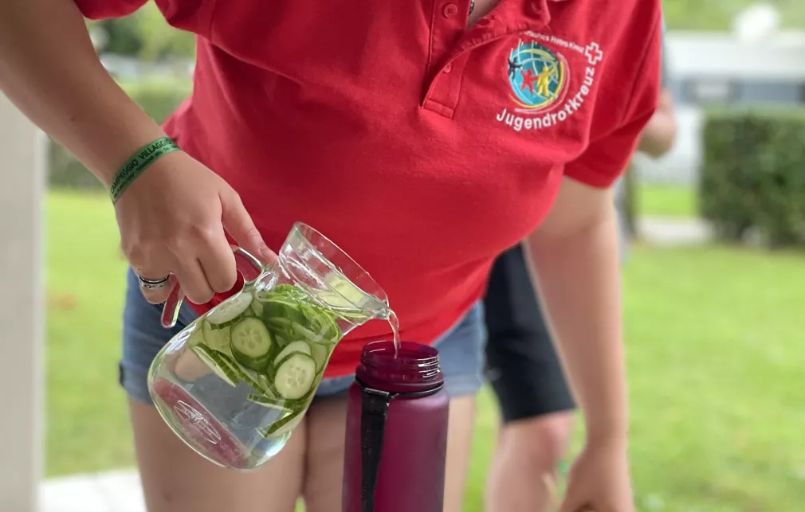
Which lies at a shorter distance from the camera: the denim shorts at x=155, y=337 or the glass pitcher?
The glass pitcher.

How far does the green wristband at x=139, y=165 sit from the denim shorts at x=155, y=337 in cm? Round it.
Roughly 28 centimetres.

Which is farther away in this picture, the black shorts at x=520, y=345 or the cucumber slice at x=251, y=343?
The black shorts.

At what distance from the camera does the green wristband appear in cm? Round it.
Roughly 111 centimetres.

